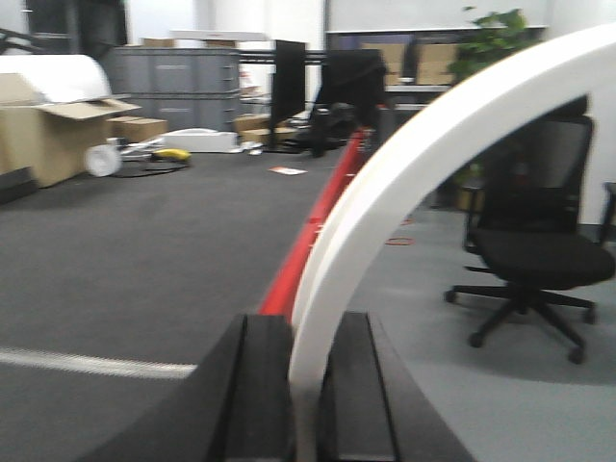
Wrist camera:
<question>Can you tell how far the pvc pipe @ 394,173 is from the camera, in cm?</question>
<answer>8.4 centimeters</answer>
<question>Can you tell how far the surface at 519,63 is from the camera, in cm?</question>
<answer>8.2 centimeters</answer>
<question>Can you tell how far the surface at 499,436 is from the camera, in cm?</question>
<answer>201.7 centimeters</answer>
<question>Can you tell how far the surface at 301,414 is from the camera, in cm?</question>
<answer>9.0 centimeters</answer>
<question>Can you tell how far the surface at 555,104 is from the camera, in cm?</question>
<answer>7.9 centimeters</answer>
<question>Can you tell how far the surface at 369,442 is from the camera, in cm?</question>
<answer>7.2 centimeters</answer>
